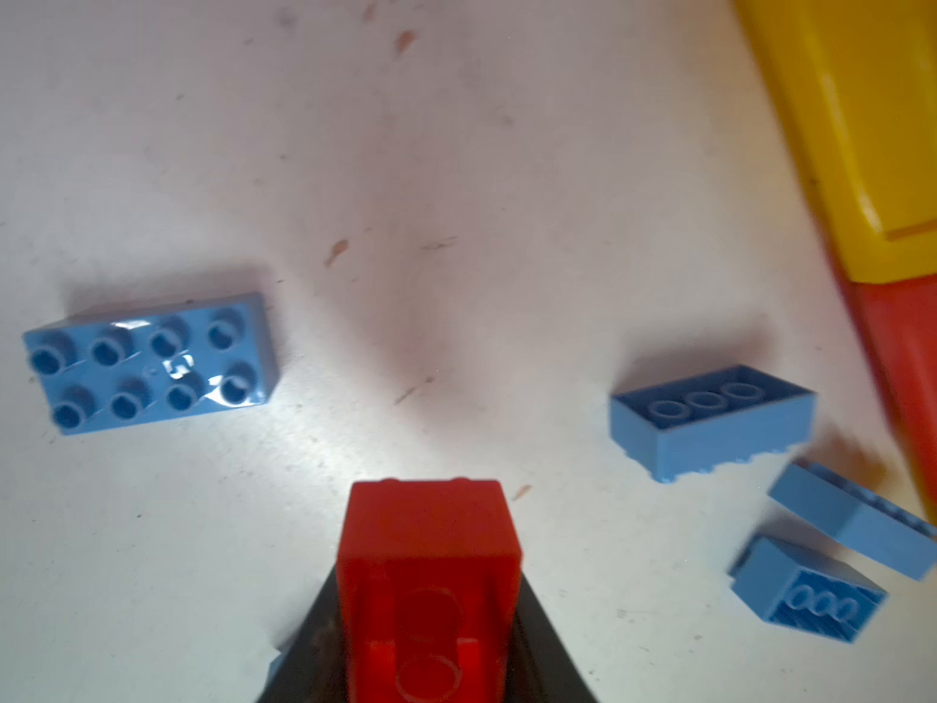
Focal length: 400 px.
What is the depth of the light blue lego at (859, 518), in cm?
16.7
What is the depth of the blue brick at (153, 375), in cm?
11.7
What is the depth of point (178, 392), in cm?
12.7
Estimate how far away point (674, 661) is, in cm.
22.6
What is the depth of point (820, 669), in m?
0.249
